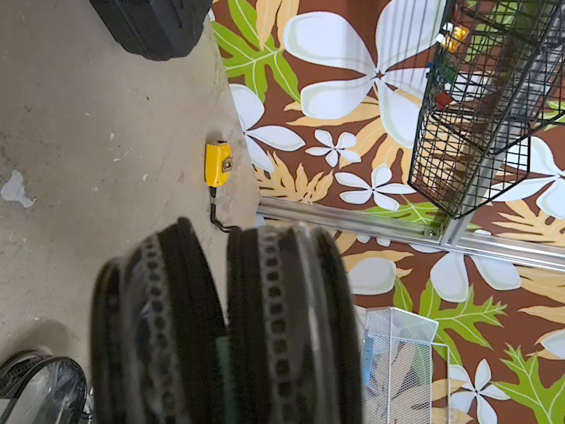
Operator: Is pixel (379, 130) nearer than 40 centimetres to the camera or not? Reply YES or NO.
Robot: NO
Operator: What's the depth of pixel (519, 317) in this frame?
Robot: about 80.0 centimetres
Operator: Estimate how far from the lens pixel (333, 148) is.
Robot: about 73.7 centimetres
Operator: Let me know the depth of pixel (508, 331).
Robot: about 79.0 centimetres
